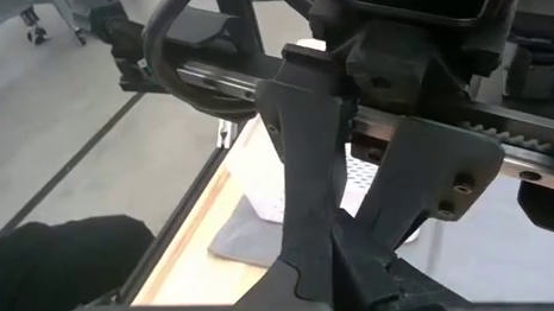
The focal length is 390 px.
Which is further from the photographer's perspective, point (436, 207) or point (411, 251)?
point (411, 251)

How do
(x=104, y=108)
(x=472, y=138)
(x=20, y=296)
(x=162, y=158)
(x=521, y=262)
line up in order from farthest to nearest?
(x=104, y=108) → (x=162, y=158) → (x=20, y=296) → (x=521, y=262) → (x=472, y=138)

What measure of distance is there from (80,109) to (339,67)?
2.473 metres

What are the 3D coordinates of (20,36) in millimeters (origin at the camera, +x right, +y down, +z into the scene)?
(-2213, -1034, 3365)

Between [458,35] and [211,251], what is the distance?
35.0cm

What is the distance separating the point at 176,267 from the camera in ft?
1.327

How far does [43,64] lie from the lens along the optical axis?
285.9 cm

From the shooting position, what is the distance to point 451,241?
353 mm

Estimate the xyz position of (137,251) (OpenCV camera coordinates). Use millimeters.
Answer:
(-303, 208, 841)

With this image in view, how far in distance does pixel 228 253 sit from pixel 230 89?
0.908 ft

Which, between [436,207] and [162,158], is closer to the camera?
[436,207]

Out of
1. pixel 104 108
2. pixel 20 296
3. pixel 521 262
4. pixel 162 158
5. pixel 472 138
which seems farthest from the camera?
pixel 104 108

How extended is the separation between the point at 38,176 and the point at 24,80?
1211mm

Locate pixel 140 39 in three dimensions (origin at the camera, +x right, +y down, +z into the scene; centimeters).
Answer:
(-21.0, -17.9, 60.0)

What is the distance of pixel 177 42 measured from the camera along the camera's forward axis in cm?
14.8

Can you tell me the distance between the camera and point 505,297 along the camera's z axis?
0.308m

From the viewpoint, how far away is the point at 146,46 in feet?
0.462

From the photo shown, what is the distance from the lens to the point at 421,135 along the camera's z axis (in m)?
0.113

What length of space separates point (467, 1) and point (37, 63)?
340.4 cm

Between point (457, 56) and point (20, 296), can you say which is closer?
point (457, 56)

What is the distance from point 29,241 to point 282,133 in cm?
82.9

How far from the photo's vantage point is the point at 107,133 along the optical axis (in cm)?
204.8

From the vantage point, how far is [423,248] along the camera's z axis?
35.4cm
